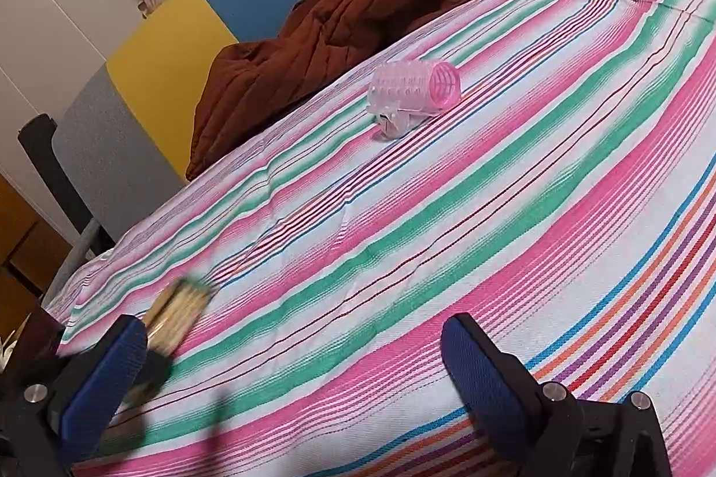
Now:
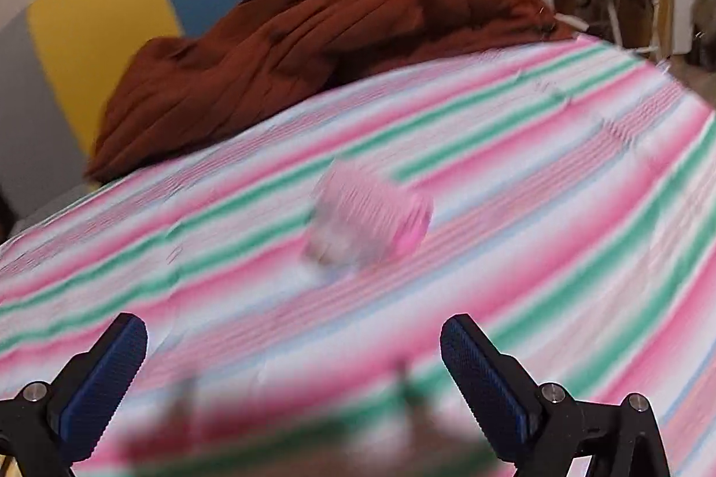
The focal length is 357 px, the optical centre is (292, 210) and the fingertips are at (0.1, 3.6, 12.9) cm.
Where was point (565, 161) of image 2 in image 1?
[566, 24]
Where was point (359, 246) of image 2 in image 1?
[408, 109]
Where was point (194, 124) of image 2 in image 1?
[273, 93]
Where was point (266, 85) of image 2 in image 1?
[326, 53]
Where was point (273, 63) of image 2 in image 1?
[327, 36]
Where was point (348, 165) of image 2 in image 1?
[388, 65]
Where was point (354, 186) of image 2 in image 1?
[393, 72]
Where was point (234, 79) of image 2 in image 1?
[298, 52]
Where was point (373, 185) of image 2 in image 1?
[408, 67]
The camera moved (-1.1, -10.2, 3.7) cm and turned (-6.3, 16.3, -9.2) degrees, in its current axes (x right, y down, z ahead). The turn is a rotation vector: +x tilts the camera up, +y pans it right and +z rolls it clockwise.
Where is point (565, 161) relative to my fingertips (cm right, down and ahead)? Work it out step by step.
Match in image 1: (566, 24)
Lens distortion: too large to triangulate
Depth ≈ 19.1 cm
Right of the camera ≈ 18.9 cm
Down from the camera ≈ -3.4 cm
Offset = (right, down, depth) - fingertips = (18.9, -3.4, 19.1) - (0.1, 3.6, 12.9) = (18.8, -7.0, 6.2) cm
Would closing now pinch that exact spot? no
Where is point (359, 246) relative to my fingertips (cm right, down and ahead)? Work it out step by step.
Match in image 1: (408, 109)
Lens distortion: small
Corrected for the turn = (408, 109) rotated by (6.3, -16.3, 9.2) degrees = (322, 84)
Disparity in y = 84 - 246 = -162 px
Pixels from centre = 84 - 210 = -126 px
Depth = (focal length × move down - pixels from centre × move ahead) / disparity = (357 × (-10.2) - (-126) × 3.7) / (-162) = (-3641.4 - (-466.2)) / (-162) = -3175.2 / (-162) = 19.6 cm
Right of the camera = (x - centre x) × depth / focal length = (359 - 292) × 19.6 / 357 = 3.7 cm
Down from the camera = (y - centre y) × depth / focal length = (246 - 210) × 19.6 / 357 = 2.0 cm
Offset = (right, down, depth) - fingertips = (3.7, 2.0, 19.6) - (0.1, 3.6, 12.9) = (3.6, -1.6, 6.7) cm
Would closing now pinch that exact spot? no
